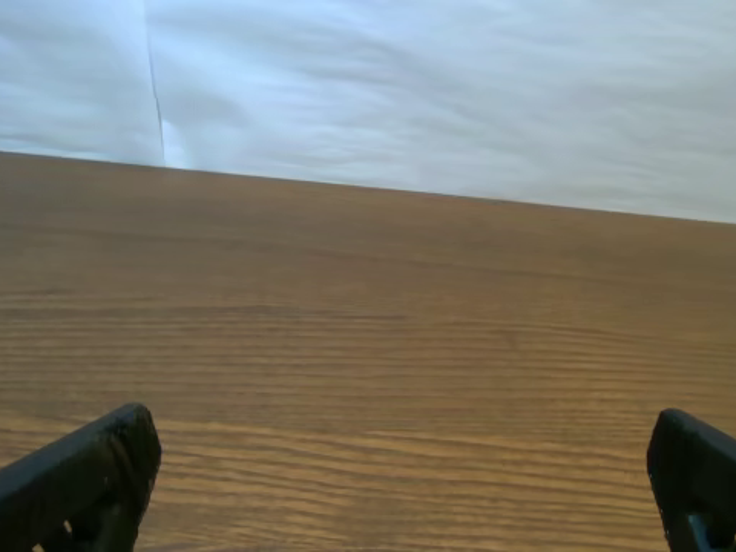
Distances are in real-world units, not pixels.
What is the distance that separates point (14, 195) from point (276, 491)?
46.0cm

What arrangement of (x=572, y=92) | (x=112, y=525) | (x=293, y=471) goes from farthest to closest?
(x=572, y=92)
(x=293, y=471)
(x=112, y=525)

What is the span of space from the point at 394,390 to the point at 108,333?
21.3cm

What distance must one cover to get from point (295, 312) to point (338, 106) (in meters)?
0.291

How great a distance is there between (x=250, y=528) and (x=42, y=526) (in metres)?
0.210

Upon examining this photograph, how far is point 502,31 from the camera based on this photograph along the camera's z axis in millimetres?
544

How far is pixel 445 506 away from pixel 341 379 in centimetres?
11.5

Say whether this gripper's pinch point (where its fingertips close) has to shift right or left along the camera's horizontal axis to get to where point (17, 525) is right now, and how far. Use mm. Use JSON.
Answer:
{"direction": "left", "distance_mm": 53}

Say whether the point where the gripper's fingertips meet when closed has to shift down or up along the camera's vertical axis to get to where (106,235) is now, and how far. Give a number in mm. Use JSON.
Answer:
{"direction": "up", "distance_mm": 70}

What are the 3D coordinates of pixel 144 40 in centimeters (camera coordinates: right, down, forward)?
(-24.2, -25.6, 56.3)

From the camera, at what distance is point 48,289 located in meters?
0.415

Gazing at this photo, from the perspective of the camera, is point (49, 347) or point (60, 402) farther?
point (49, 347)

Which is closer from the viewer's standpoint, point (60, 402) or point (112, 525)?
point (112, 525)

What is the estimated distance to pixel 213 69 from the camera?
577 millimetres

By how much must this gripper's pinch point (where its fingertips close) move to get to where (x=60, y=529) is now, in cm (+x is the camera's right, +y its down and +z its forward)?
(-5.2, 0.5, -2.4)

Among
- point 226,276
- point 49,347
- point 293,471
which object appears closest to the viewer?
point 293,471

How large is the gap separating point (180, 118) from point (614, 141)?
52.8 centimetres

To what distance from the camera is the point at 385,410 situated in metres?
0.333

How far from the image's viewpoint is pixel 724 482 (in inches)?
2.86

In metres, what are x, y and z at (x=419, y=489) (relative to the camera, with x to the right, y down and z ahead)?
(0.030, 0.122, 0.283)

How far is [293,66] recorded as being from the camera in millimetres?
573

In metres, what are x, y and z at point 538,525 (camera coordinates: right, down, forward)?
(0.095, 0.138, 0.269)

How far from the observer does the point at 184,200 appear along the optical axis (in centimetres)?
57.0

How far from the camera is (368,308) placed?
42.9 centimetres

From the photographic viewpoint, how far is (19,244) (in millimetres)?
467

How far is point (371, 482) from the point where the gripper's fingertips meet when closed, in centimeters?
20.6
